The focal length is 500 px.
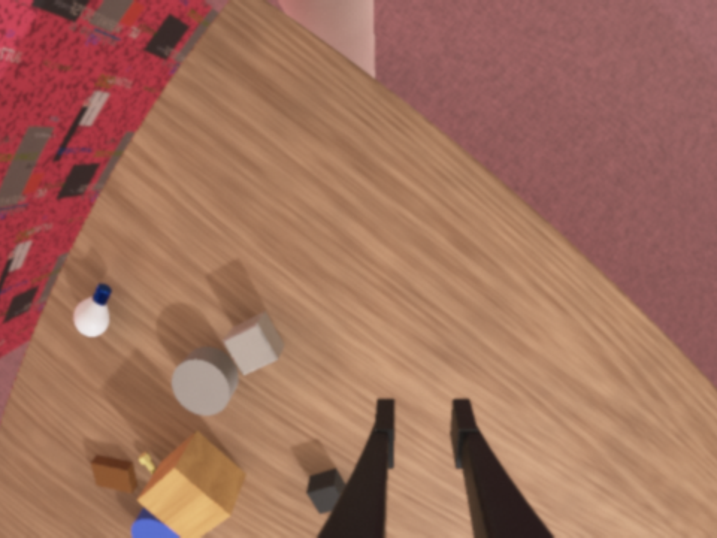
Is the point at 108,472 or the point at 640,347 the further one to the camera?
the point at 108,472

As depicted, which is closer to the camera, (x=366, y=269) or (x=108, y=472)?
(x=366, y=269)

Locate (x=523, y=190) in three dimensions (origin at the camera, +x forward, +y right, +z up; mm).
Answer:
(1071, 373, 178)

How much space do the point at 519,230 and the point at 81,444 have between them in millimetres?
394

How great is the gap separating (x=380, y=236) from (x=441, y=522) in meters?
0.24

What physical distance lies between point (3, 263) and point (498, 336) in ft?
3.06

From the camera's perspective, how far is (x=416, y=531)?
14.65 inches

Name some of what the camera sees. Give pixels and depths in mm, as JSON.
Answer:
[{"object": "bolt", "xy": [147, 462], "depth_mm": 356}, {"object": "cap", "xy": [151, 526], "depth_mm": 356}, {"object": "block", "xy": [254, 342], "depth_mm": 309}, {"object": "cube", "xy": [193, 487], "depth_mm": 309}, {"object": "bulb", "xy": [93, 311], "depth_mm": 315}, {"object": "cylinder", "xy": [205, 380], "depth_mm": 320}]

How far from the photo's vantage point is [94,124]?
0.83 metres

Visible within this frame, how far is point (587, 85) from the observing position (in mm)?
1010

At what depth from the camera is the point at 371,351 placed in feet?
1.11

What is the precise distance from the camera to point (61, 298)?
1.108 ft

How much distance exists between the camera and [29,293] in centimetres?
99.4

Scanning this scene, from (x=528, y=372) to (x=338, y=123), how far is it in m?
0.22

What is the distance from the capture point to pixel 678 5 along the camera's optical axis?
944 mm

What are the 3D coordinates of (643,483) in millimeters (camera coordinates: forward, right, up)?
(359, 248, -191)

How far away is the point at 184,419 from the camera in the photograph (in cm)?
35.5
